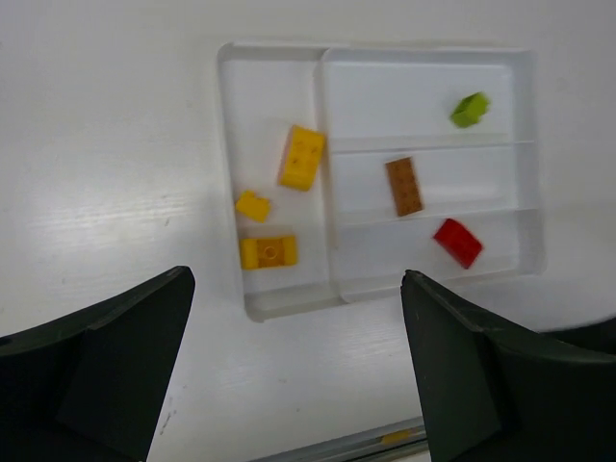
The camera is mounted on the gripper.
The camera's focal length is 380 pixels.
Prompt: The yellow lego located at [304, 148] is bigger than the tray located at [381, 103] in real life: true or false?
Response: false

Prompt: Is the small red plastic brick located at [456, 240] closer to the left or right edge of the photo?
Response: right

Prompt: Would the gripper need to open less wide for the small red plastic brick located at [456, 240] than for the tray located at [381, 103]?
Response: yes

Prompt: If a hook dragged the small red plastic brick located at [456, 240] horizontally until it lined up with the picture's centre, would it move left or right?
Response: left

